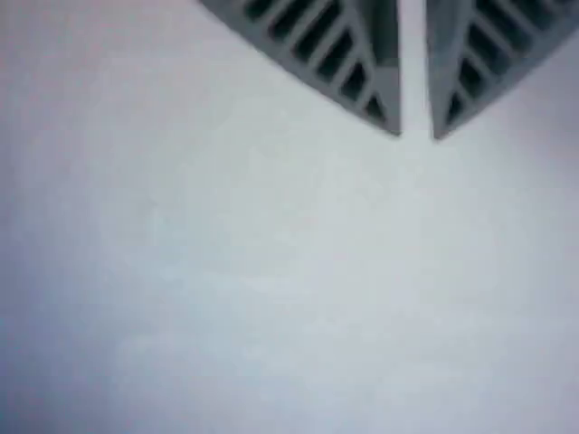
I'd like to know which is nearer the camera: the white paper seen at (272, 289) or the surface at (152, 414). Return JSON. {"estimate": "surface at (152, 414)"}
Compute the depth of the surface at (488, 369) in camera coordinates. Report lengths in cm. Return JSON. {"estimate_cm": 16.6}
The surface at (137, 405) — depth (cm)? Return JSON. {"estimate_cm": 15.9}
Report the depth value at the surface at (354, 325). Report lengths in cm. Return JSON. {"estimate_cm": 17.5}
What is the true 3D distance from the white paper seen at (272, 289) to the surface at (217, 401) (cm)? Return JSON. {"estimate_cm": 5.0}
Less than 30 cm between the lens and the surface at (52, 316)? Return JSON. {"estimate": true}
